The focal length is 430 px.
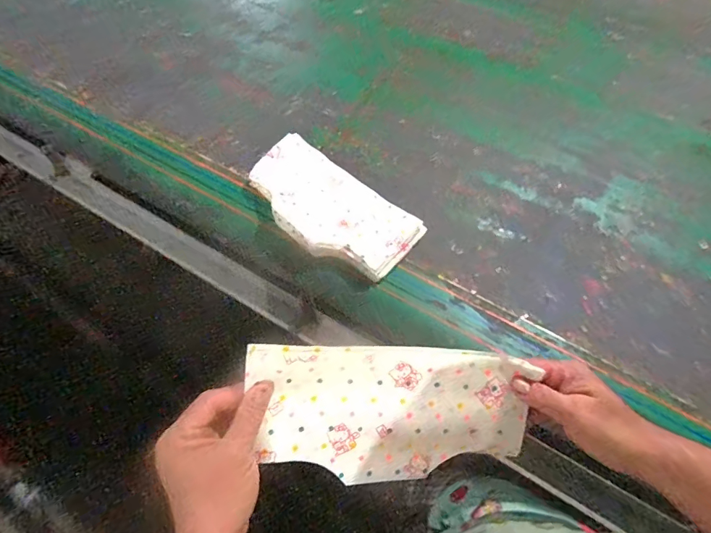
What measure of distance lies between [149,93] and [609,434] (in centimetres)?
97.3

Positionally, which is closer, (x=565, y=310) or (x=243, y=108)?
(x=565, y=310)

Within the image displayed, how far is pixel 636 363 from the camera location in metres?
0.578

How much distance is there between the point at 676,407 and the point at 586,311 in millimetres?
157

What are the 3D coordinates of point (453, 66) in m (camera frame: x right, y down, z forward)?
(0.202, -0.410, 0.879)

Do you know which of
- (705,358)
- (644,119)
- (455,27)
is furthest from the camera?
(455,27)

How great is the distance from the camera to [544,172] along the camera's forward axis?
2.443 feet

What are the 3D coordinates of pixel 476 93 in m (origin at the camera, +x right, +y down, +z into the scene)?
(0.235, -0.336, 0.832)

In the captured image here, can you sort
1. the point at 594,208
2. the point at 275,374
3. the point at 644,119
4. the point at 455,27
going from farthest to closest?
the point at 455,27, the point at 644,119, the point at 594,208, the point at 275,374

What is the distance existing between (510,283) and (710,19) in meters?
0.994

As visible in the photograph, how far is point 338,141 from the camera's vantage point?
0.787 m

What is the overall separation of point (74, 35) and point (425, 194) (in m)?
0.941

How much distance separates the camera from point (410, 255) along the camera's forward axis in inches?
26.21

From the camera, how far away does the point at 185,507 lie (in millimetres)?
340

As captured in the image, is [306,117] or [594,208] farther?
[306,117]

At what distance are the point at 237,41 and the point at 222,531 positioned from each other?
99.8 cm

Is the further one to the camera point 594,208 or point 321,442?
point 594,208

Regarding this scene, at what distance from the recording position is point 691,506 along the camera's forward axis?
0.376 metres

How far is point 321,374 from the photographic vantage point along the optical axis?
402 mm

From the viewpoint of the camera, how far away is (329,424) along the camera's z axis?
0.414 meters

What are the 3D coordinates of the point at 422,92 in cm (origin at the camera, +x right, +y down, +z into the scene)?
(13.4, -34.7, 85.3)

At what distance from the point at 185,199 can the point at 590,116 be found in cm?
75.8

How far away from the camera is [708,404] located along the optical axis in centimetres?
55.5
